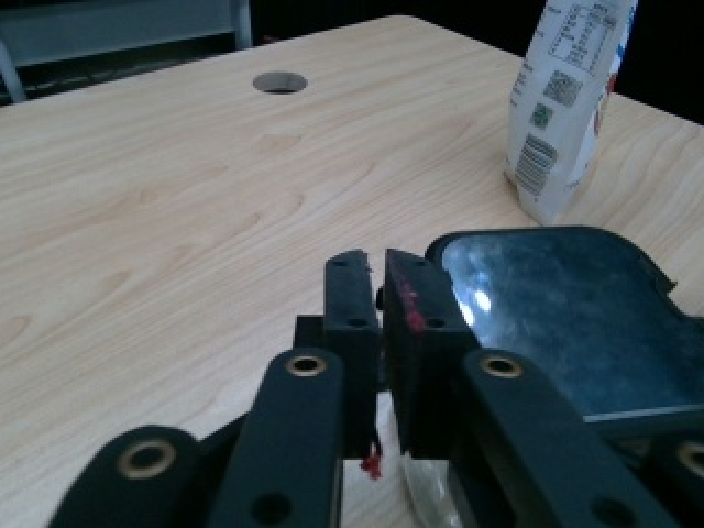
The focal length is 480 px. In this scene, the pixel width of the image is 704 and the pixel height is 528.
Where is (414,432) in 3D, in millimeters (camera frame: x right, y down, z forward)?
(11, 29, 82)

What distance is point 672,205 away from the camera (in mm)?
332

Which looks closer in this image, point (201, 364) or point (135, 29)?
point (201, 364)

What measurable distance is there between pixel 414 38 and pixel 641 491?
1.828 feet

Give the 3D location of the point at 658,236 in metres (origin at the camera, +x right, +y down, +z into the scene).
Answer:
(0.191, -0.017, 0.305)

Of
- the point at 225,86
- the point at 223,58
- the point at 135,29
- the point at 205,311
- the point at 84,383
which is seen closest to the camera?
the point at 84,383

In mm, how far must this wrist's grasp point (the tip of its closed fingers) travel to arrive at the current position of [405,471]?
97

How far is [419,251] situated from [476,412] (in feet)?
0.70

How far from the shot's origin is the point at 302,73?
0.45m

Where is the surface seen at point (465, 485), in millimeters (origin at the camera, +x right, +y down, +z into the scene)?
(17, 33, 71)

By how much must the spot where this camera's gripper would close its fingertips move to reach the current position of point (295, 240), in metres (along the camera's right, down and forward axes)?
(-0.037, -0.021, 0.163)

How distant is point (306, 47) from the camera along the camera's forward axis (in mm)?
496

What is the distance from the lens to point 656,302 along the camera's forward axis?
138 mm

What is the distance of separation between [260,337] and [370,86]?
0.29m

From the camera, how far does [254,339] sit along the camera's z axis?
0.22 m

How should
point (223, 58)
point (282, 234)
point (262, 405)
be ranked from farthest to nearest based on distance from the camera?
point (223, 58) > point (282, 234) > point (262, 405)

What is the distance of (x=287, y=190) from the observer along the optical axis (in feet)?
1.02

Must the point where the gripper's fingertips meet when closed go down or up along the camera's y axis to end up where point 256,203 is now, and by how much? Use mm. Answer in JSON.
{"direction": "up", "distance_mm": 46}

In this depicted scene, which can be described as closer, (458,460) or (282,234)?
(458,460)

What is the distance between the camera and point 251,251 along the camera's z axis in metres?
0.27

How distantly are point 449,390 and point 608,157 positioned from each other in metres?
0.36

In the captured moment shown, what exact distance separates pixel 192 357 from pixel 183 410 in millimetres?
26

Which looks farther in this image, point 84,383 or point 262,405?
point 84,383

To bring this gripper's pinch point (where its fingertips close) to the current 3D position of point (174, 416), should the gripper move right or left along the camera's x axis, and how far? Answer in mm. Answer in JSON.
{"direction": "left", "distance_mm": 77}

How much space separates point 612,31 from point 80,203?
312mm

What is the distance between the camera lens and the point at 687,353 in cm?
12.6

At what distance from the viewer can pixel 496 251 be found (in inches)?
5.83
